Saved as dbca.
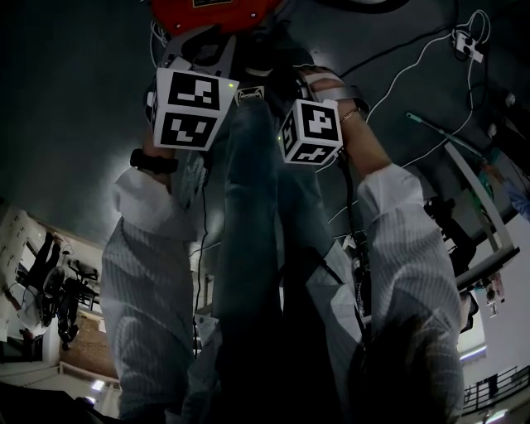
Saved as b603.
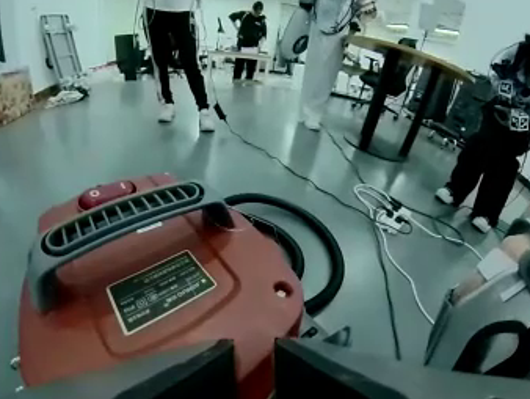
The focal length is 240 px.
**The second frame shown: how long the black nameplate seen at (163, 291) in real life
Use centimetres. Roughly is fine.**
about 6 cm

